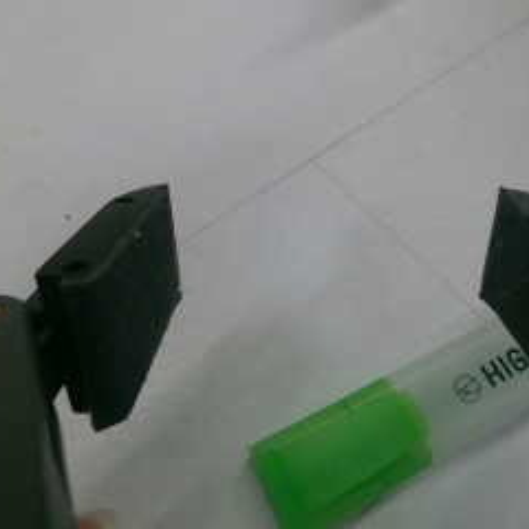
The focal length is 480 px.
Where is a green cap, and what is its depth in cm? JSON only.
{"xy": [336, 457], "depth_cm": 11.7}
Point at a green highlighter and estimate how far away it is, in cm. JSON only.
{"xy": [397, 426], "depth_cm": 12.1}
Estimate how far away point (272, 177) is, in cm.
17.2
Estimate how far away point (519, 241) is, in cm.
9.8
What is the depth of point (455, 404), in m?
0.125
